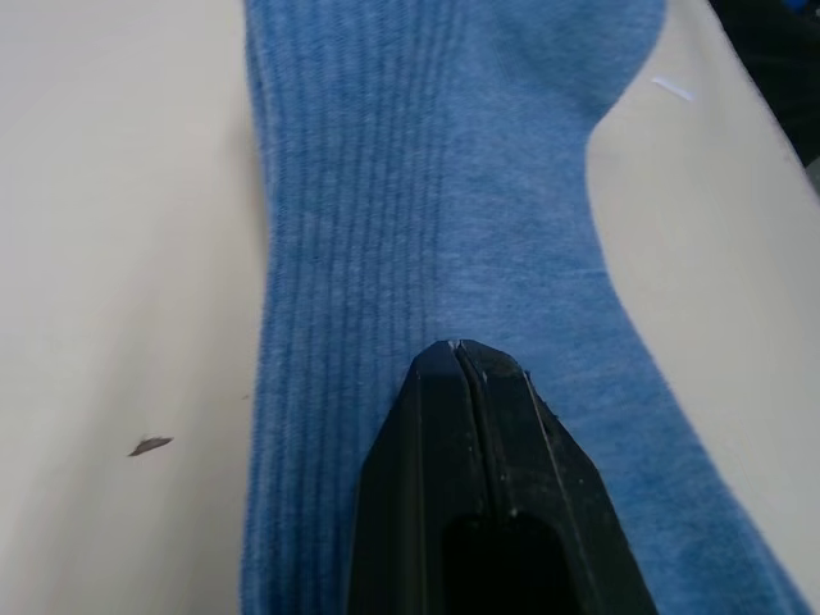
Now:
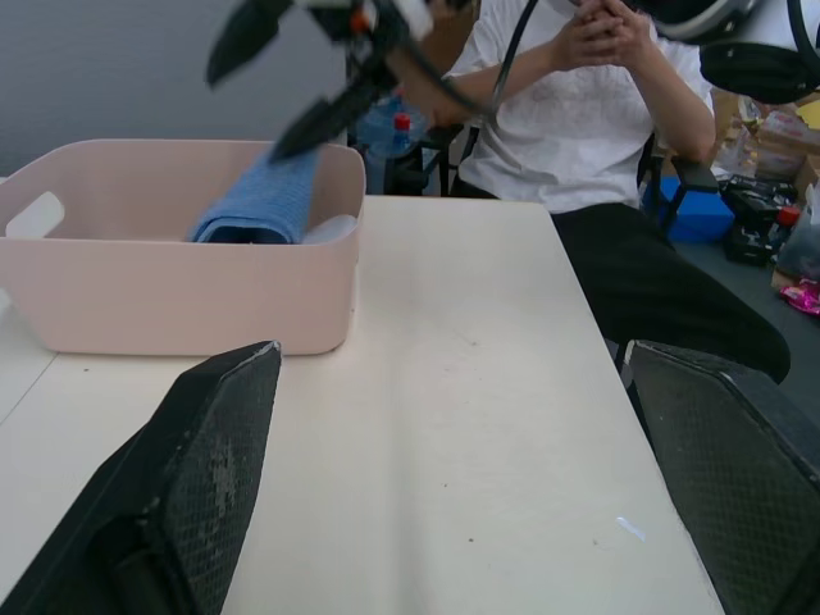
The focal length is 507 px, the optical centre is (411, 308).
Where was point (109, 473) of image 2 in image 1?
on the gripper
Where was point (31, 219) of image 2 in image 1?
out of view
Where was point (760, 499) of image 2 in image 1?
on the gripper
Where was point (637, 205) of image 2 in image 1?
out of view
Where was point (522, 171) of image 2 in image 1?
out of view
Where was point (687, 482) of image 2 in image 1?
on the gripper
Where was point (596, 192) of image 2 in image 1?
out of view
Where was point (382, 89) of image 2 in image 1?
out of view
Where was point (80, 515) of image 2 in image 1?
on the gripper
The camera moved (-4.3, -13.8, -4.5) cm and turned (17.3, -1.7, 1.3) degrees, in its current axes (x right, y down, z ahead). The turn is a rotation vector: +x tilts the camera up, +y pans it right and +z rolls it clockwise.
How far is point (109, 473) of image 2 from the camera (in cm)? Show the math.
Same point in image 1: it moves with the camera, so can't triangulate
Depth by eye ≈ 5.9 cm
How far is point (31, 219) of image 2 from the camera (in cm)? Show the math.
Same point in image 1: out of view, so can't triangulate
Depth by eye ≈ 37.0 cm
